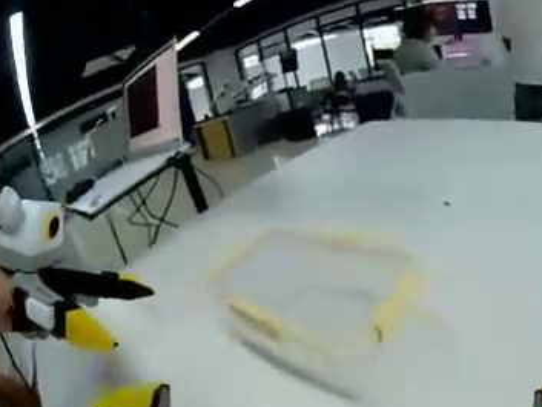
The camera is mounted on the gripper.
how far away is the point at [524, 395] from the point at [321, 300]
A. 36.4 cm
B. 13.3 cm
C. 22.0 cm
C
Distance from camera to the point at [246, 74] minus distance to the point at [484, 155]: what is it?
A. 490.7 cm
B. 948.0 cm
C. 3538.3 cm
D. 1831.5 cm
A
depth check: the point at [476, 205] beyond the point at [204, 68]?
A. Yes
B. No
B
